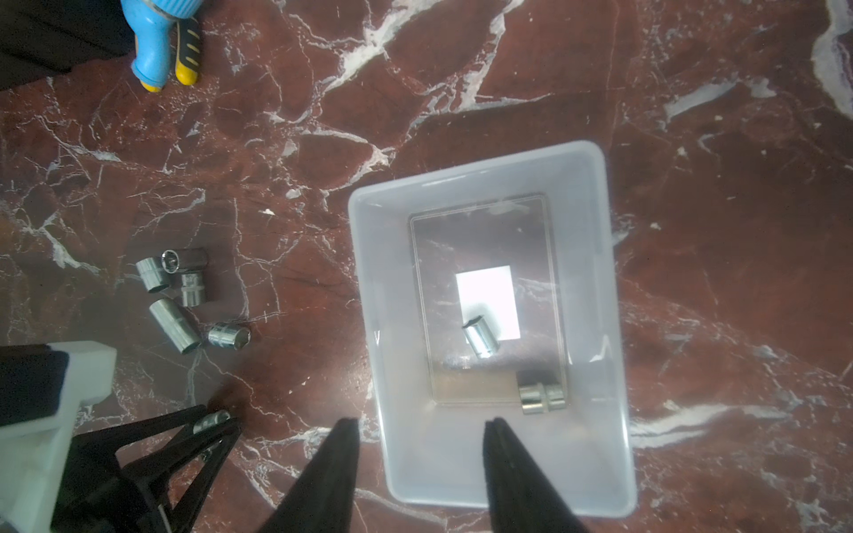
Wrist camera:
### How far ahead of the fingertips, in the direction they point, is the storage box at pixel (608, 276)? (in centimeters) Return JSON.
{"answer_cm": 4.3}

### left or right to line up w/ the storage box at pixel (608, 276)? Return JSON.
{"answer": "right"}

